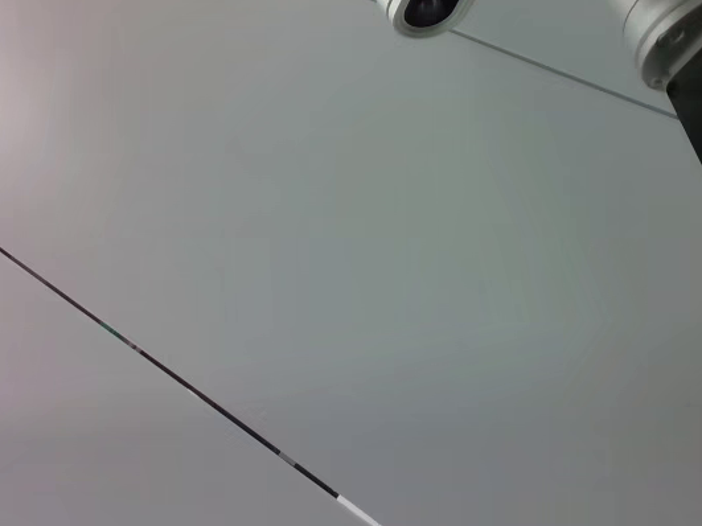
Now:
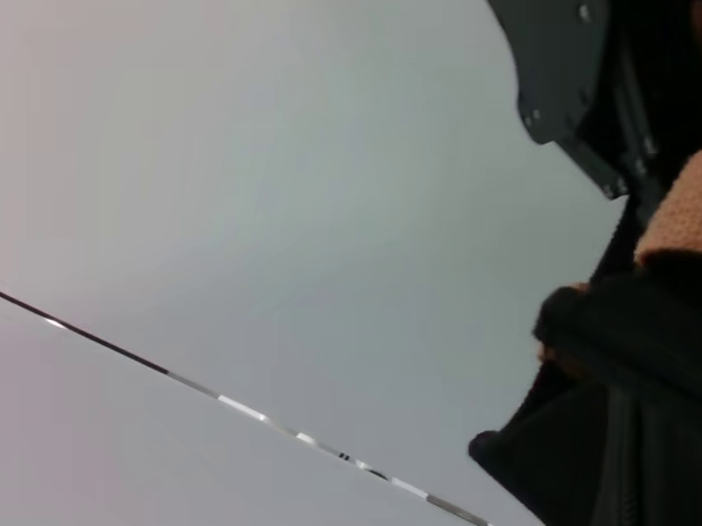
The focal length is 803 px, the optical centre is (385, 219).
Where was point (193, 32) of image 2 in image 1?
[387, 146]
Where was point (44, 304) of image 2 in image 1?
[215, 385]
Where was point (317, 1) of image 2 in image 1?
[508, 129]
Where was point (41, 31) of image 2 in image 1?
[250, 131]
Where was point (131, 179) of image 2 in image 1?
[311, 276]
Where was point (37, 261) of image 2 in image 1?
[215, 342]
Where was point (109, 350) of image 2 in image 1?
[267, 441]
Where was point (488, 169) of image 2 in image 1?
[671, 315]
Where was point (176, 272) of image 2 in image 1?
[341, 373]
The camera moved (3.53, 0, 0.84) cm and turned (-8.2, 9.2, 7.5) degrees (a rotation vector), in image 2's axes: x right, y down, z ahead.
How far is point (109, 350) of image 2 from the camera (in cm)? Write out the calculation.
In image 1: (267, 441)
Lens distortion: small
Corrected for the turn = (267, 441) rotated by (8.2, -9.2, -7.5) degrees = (160, 349)
Shift in x = 160 - 109 = 51 px
Pixels from centre = 160 - 385 = -225 px
Depth = (focal length × move right - pixels from centre × move ahead) / shift = (803 × 3.53 - (-225) × 0.84) / 51 = (2834.59 - (-189)) / 51 = 3023.59 / 51 = 59.3 cm
